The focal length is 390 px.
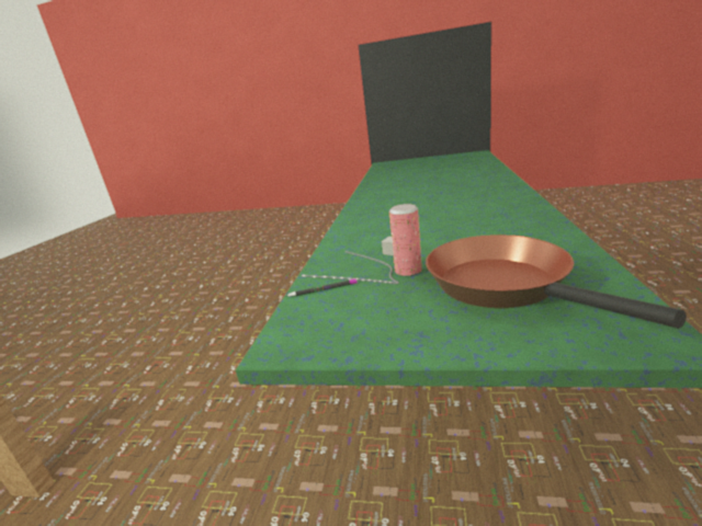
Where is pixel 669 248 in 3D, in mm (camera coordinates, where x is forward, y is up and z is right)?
(2276, 87, 1880)

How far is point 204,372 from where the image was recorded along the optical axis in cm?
175.8

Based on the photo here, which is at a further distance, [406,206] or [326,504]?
[326,504]

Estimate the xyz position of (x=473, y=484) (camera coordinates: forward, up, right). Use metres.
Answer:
(1.094, -0.629, 0.347)

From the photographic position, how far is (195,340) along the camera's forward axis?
2027 mm

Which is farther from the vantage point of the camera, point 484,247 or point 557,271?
point 484,247

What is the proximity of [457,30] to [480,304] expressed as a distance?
5.670 ft

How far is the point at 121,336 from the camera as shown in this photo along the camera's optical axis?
2.168 m

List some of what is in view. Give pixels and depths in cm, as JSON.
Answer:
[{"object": "pen", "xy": [324, 287], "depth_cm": 74.9}, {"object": "pan", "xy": [524, 271], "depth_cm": 70.8}, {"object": "can", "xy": [406, 239], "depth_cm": 72.8}]

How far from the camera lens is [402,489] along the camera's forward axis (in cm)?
111.0

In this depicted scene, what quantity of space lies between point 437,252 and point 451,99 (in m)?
1.503

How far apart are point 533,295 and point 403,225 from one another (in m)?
0.253

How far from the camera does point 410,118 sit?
2035 millimetres

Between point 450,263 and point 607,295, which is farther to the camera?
point 450,263

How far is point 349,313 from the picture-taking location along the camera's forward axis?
658mm

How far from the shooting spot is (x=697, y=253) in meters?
2.170

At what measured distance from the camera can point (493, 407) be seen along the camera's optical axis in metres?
1.345

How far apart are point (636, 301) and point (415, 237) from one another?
1.184 ft
